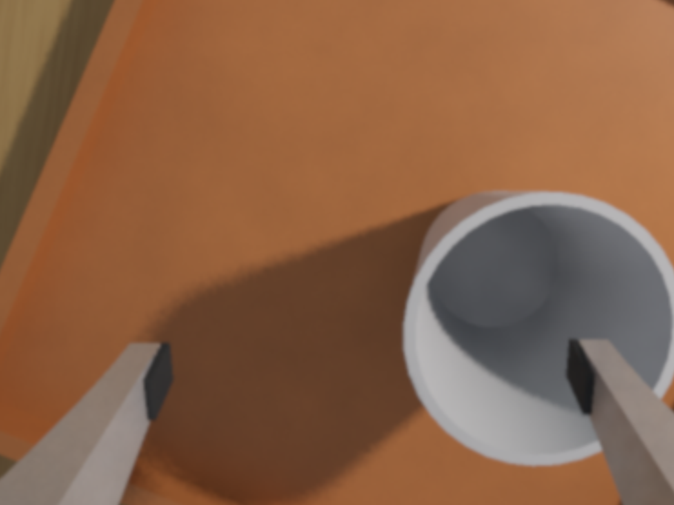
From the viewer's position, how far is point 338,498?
30.0cm

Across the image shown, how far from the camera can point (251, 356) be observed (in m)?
0.289

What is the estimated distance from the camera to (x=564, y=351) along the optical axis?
250mm

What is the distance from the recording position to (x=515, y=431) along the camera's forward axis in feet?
0.724

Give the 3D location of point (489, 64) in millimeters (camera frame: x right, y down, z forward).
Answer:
(51, -63, 265)

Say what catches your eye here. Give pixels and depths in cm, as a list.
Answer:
- cup (529,315): 28.0 cm
- tray (376,93): 26.8 cm

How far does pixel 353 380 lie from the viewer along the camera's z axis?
0.953ft

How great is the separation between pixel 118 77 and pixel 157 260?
0.063 m

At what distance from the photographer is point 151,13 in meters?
0.263

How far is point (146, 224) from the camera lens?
279 mm

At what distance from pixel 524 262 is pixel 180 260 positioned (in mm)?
118

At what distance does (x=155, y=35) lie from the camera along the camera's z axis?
266mm

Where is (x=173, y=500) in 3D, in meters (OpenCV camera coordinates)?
(-0.055, 0.084, 0.284)
